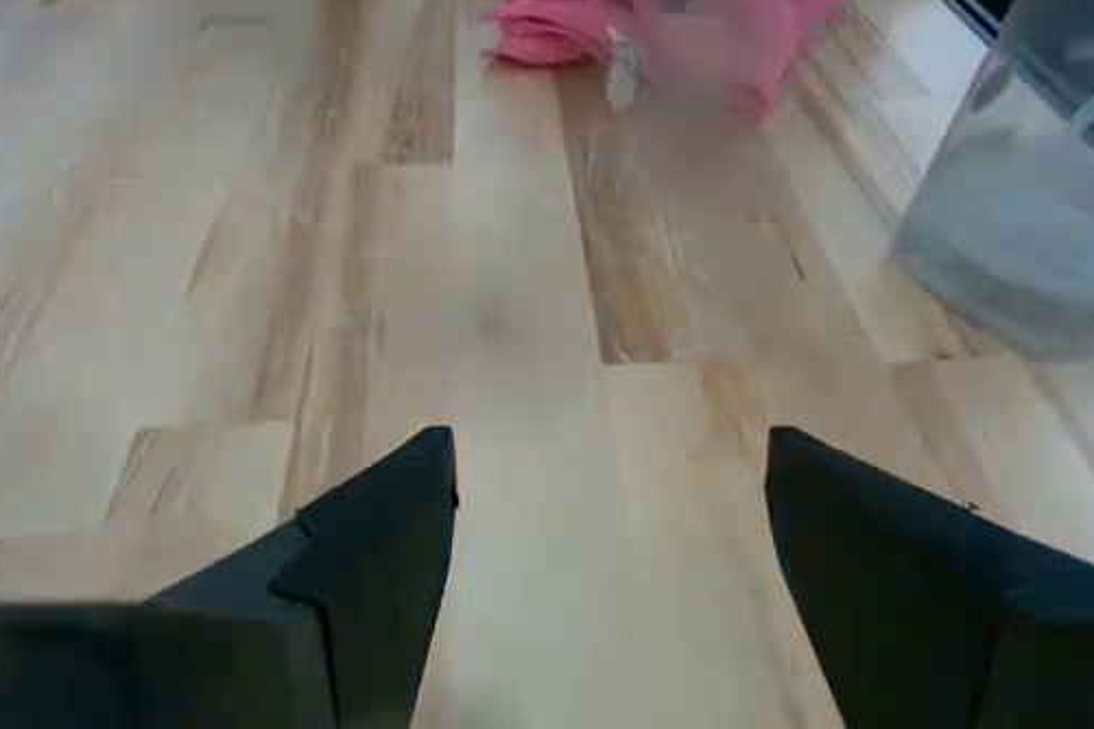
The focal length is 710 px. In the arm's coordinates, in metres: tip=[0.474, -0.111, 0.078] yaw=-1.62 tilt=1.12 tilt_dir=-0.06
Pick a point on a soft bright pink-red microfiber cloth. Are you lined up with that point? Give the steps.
Soft bright pink-red microfiber cloth: at (728, 53)
Where the gripper would land if it went straight down: (589, 653)
Gap right in the image ≈ 0.070 m
Gap up in the image ≈ 0.256 m
Image right, in the arm's axes = (cos(yaw), sin(yaw)) = (cos(-1.62), sin(-1.62)) = (-0.049, -0.999)
Image up, in the arm's axes = (-sin(yaw), cos(yaw)) = (0.999, -0.049)
Move = gap right × image right + gap up × image up = 0.070 × (-0.049, -0.999) + 0.256 × (0.999, -0.049) = (0.252, -0.082) m
New position = tip + move = (0.474, -0.111) + (0.252, -0.082) = (0.726, -0.193) m
Distance to move = √(0.252² + (-0.082)²) = 0.265 m
Lined up (within 0.02 m)? 0.265 ≥ 0.02, so no
